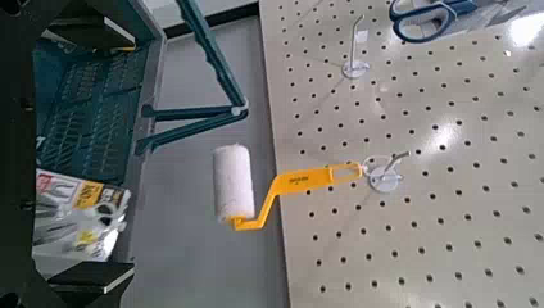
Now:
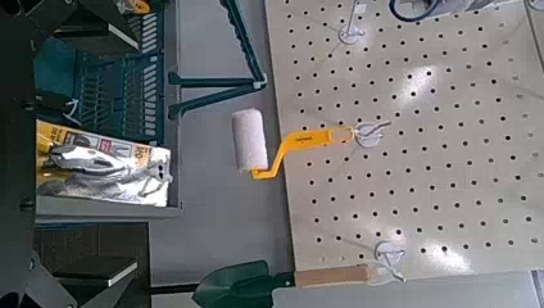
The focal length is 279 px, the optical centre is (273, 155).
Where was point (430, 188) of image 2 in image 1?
[475, 244]
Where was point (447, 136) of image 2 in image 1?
[487, 176]
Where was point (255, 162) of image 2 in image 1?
[238, 207]
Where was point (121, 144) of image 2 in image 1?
[65, 181]
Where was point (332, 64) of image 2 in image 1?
[336, 100]
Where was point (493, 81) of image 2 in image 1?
[535, 108]
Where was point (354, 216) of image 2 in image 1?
[373, 284]
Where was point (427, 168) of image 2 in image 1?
[467, 218]
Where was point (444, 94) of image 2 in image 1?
[475, 126]
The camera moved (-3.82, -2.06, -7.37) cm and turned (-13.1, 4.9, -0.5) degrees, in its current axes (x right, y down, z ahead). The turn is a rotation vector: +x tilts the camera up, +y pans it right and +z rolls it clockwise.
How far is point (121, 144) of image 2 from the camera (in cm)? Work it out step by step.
In image 1: (65, 181)
Lens distortion: small
Without the rotation = (65, 181) rotated by (13.1, -4.9, 0.5) degrees = (24, 114)
Parallax in x = 24 - 121 = -97 px
Pixels from centre = 24 - 273 = -249 px
Depth = (focal length × move right - pixels from centre × move ahead) / parallax = (279 × (-3.82) - (-249) × (-7.37)) / (-97) = (-1065.78 - 1835.13) / (-97) = -2900.91 / (-97) = 29.9 cm
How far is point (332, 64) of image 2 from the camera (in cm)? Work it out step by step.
In image 1: (336, 100)
Lens distortion: small
Without the rotation = (336, 100) rotated by (13.1, -4.9, 0.5) degrees = (316, 31)
Parallax in y = 31 - 64 = -33 px
Pixels from centre = 31 - 155 = -124 px
Depth = (focal length × move down - pixels from centre × move ahead) / parallax = (279 × (-2.06) - (-124) × (-7.37)) / (-33) = (-574.74 - 913.88) / (-33) = -1488.62 / (-33) = 45.1 cm
